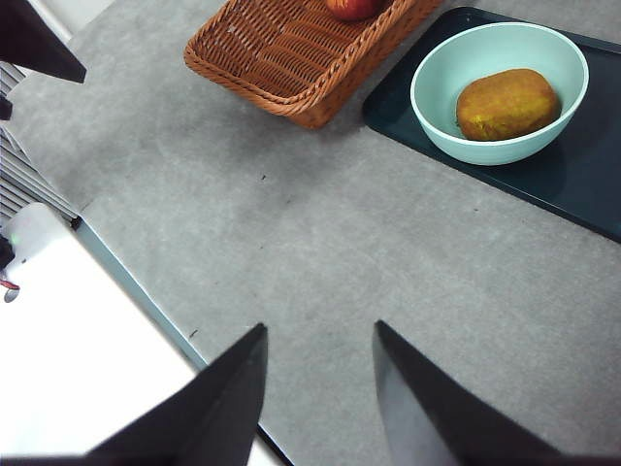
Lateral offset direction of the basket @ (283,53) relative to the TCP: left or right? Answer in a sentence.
To grasp the basket @ (283,53), the jaws have to slide left.

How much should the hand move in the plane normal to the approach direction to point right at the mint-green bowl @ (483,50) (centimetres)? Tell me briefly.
It's 13.5 centimetres to the right and 8.0 centimetres up.

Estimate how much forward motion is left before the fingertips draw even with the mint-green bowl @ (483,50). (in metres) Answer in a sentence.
The mint-green bowl @ (483,50) lies ahead of the gripper tips, along the gripper axis, by 0.286 metres.

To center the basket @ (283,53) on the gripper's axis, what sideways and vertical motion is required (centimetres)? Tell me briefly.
Move 3.8 centimetres to the left and 8.0 centimetres up.

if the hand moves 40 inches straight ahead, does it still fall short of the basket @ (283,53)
no

